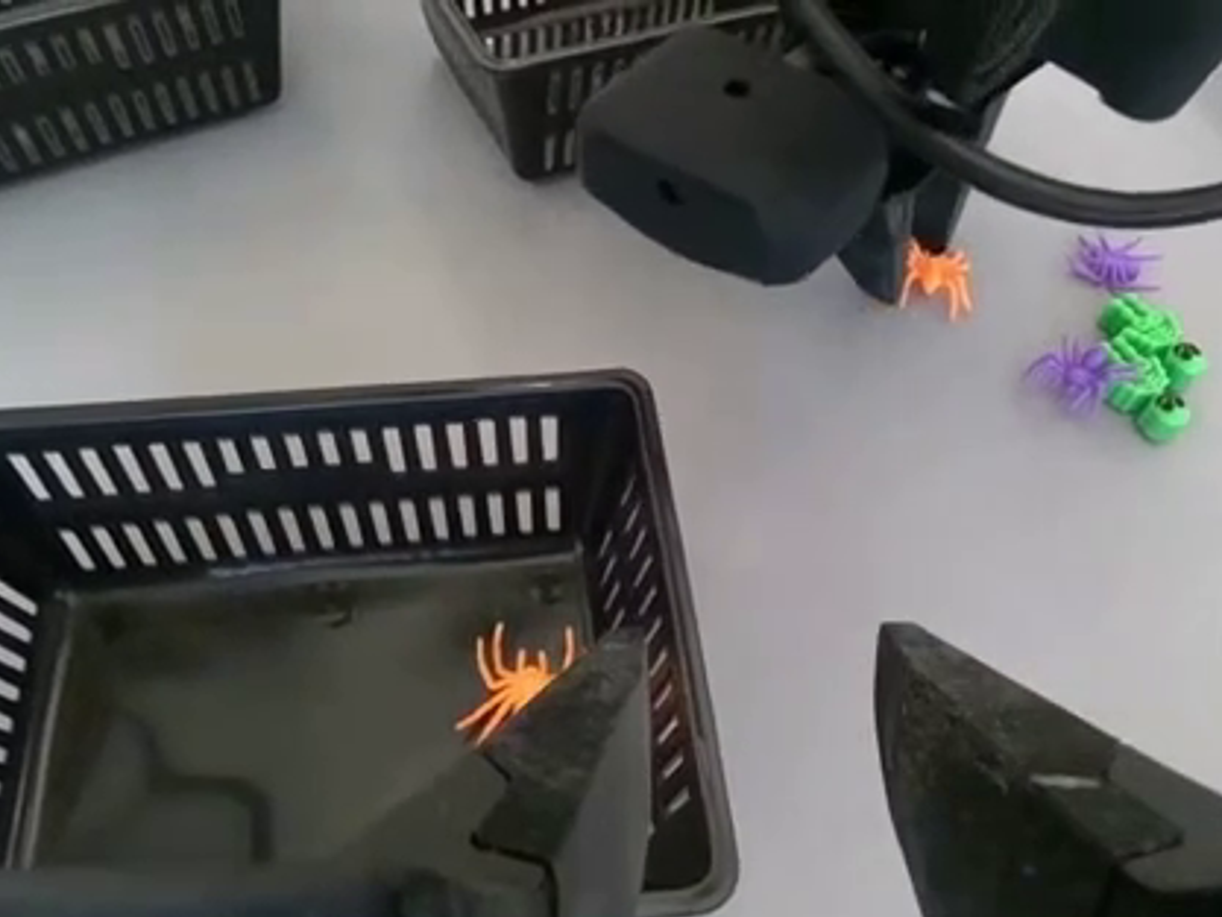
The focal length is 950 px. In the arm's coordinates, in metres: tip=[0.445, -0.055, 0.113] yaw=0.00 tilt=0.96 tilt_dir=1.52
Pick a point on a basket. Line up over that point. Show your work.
Basket: pixel (675, 769)
Where the gripper would land: (703, 832)
Offset right in the picture ≈ -0.003 m
Offset up in the picture ≈ 0.015 m
Picture right, in the arm's axes = (cos(yaw), sin(yaw)) = (cos(0.00), sin(0.00)) = (1.000, 0.000)
Picture up, in the arm's axes = (-sin(yaw), cos(yaw)) = (0.000, 1.000)
Move = offset right * picture right + offset up * picture up = -0.003 * (1.000, 0.000) + 0.015 * (0.000, 1.000) = (-0.003, 0.015) m
New position = tip + move = (0.445, -0.055) + (-0.003, 0.015) = (0.442, -0.040) m
Length of the move = sqrt((-0.003)^2 + 0.015^2) = 0.015 m
Lined up before the move (within 0.02 m)? 0.015 < 0.02, so yes
